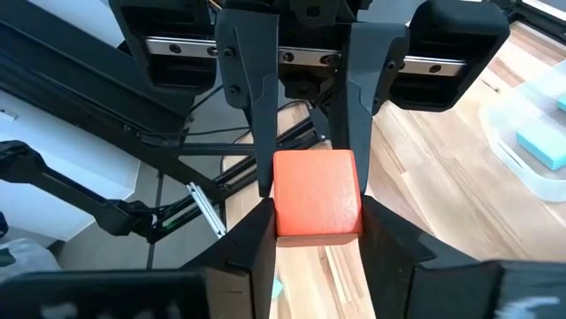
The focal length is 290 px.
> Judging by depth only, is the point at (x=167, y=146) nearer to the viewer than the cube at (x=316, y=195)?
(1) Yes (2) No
2
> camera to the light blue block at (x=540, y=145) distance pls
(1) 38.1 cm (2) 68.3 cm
1
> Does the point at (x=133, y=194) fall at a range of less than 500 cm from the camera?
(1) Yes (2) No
1
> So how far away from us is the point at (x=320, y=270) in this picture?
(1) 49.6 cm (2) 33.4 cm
1
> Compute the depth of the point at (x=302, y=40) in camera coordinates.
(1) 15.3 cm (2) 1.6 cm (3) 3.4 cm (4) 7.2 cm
1
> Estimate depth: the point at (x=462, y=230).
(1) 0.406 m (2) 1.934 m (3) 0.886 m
1
